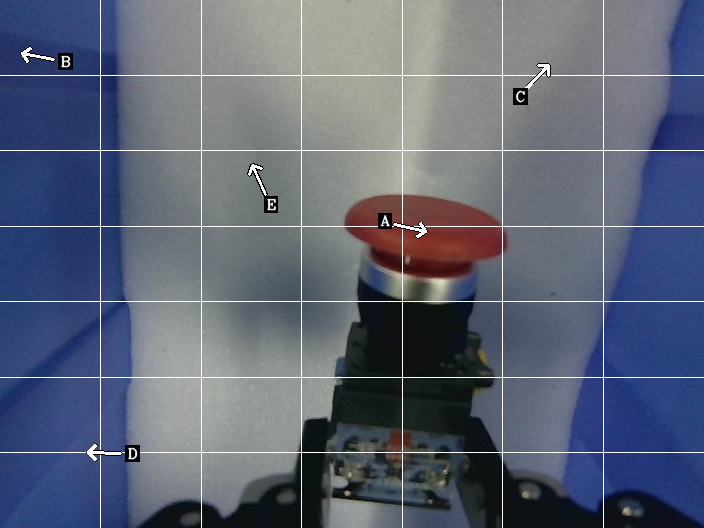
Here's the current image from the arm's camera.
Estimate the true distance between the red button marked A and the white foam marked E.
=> 3.0 inches.
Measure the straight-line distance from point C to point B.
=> 6.0 inches.
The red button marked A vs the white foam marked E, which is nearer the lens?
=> The red button.
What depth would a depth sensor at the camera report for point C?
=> 6.5 inches.
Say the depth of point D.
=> 7.0 inches.
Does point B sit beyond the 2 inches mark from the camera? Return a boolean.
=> True
